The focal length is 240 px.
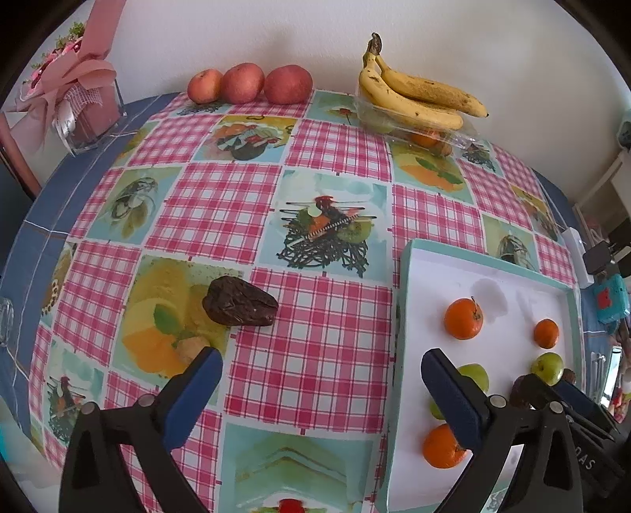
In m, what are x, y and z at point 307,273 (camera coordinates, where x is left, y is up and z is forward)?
(0.010, 0.004, 0.205)

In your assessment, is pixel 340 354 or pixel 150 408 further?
pixel 340 354

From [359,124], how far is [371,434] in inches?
15.26

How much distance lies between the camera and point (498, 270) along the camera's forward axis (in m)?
0.209

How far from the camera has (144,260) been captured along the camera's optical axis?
19.2 cm

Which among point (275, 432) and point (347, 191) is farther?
point (347, 191)

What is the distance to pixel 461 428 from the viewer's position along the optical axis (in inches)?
2.55

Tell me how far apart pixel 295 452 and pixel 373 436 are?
0.198 ft

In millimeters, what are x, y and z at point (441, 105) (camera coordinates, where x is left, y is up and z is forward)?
(-185, 261, 265)

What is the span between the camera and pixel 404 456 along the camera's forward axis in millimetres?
146

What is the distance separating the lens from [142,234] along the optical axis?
204 mm

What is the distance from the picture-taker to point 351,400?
0.546ft

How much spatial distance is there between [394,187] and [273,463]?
0.289 meters

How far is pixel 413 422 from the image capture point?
15.9 cm

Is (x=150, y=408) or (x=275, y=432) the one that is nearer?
(x=150, y=408)

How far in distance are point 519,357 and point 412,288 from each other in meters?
0.156

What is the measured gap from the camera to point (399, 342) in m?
0.170

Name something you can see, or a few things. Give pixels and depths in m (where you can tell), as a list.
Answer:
- tray (406,253): 0.195 m
- dark wrinkled avocado (239,302): 0.161 m
- checked tablecloth (335,355): 0.180 m
- small tan round fruit (193,347)
